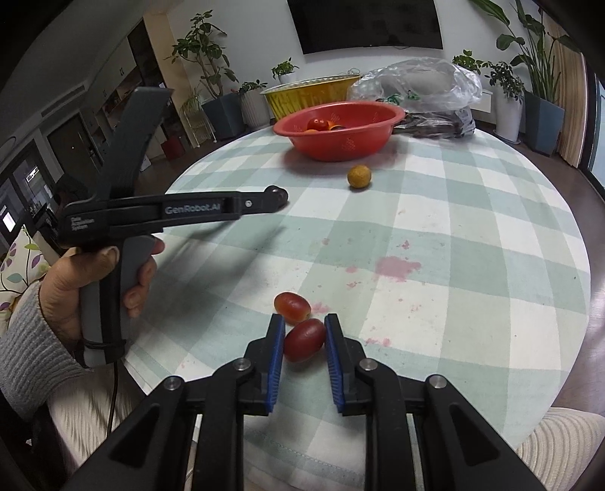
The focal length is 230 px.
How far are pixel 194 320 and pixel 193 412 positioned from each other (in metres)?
0.119

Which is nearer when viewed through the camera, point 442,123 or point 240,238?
point 240,238

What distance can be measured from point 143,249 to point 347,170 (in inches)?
9.64

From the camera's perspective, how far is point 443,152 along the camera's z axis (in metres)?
0.271

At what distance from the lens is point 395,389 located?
6.3 centimetres

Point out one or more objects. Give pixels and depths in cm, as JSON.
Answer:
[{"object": "red grape tomato", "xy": [304, 339], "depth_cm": 11.3}]

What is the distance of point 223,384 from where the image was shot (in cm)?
6.7

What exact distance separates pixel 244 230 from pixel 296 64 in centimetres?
251.1

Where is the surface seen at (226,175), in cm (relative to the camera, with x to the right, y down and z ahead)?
(-13.1, -14.9, 36.0)

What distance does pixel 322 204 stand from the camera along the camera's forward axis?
236 millimetres

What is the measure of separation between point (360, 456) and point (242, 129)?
9.665ft

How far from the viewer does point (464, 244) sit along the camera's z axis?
0.531 ft

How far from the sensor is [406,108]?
0.967 feet

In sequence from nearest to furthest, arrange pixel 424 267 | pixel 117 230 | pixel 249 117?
pixel 117 230 < pixel 424 267 < pixel 249 117

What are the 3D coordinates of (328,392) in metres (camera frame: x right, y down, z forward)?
(0.014, 0.074, 0.117)

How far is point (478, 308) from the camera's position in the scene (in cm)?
12.4

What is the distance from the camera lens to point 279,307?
15.1 cm

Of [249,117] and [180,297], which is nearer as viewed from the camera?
[180,297]
